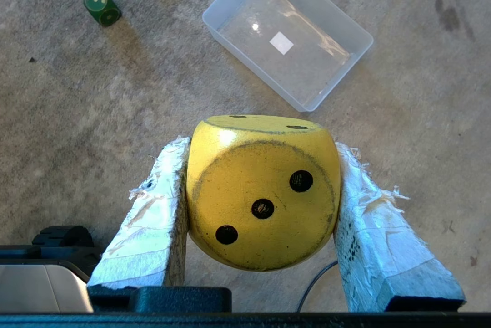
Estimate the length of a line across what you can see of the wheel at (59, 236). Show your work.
Real size: about 9.9 cm
Edges: (35, 236), (91, 236)
Size in the image = 91 - 35 = 56 px
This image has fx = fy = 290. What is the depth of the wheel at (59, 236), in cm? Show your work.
Distance = focal length * real size / size in the image = 290 * 9.9 / 56 = 51.3 cm
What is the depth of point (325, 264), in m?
0.59
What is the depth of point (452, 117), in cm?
58.7
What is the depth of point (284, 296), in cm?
58.7
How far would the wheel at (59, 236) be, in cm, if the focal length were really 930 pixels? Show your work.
Distance = focal length * real size / size in the image = 930 * 9.9 / 56 = 164.4 cm
